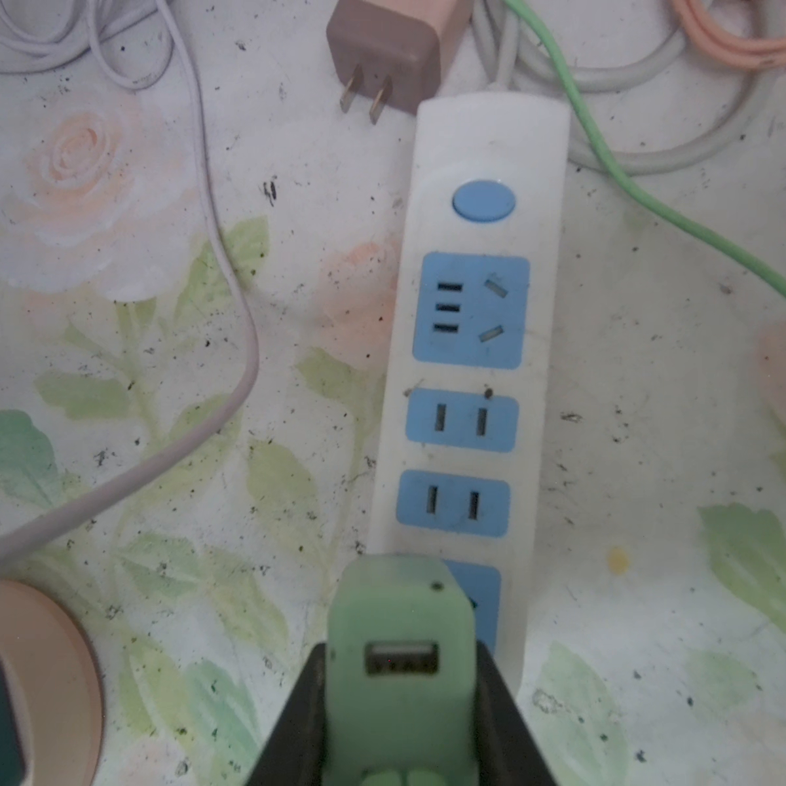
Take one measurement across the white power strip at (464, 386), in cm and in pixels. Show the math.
Real span ~ 4.9 cm
Opposite edges: (387, 379), (545, 394)
Apparent span = sqrt((545 - 387)**2 + (394 - 379)**2) = 159 px
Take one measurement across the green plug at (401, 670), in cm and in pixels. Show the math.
Real span ~ 2.5 cm
Opposite edges: (326, 670), (475, 670)
Apparent span = 475 - 326 = 149 px
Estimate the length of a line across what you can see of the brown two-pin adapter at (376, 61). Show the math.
Real span ~ 4.5 cm
Opposite edges: (333, 61), (451, 61)
Apparent span = 451 - 333 = 118 px
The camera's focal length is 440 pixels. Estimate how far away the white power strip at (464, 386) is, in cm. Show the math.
Distance = focal length * real span / apparent span = 440 * 4.9 / 159 = 13.6 cm
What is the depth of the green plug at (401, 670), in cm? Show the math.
Distance = focal length * real span / apparent span = 440 * 2.5 / 149 = 7.4 cm
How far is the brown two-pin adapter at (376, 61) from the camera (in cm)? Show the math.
Distance = focal length * real span / apparent span = 440 * 4.5 / 118 = 16.8 cm
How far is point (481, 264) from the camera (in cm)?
14.0
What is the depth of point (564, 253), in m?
0.167
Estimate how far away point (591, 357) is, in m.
0.161
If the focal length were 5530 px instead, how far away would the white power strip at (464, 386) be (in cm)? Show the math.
Distance = focal length * real span / apparent span = 5530 * 4.9 / 159 = 170.4 cm
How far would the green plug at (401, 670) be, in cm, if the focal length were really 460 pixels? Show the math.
Distance = focal length * real span / apparent span = 460 * 2.5 / 149 = 7.7 cm
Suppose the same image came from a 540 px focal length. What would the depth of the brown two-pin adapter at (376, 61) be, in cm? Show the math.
Distance = focal length * real span / apparent span = 540 * 4.5 / 118 = 20.6 cm
